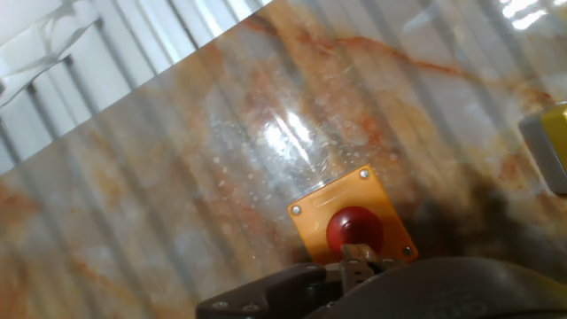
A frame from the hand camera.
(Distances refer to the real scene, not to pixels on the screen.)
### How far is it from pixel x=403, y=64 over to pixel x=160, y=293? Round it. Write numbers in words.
Twelve inches.

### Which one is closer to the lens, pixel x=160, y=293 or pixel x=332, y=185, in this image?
Pixel x=332, y=185.

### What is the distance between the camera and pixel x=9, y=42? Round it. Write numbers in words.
Fifteen inches.

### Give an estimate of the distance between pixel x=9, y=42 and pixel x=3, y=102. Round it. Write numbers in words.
Two inches.

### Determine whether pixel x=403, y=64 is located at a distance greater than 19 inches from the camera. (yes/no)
No.

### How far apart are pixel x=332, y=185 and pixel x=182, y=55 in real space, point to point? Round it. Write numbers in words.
Eight inches.

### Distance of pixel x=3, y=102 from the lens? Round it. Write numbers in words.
Fifteen inches.

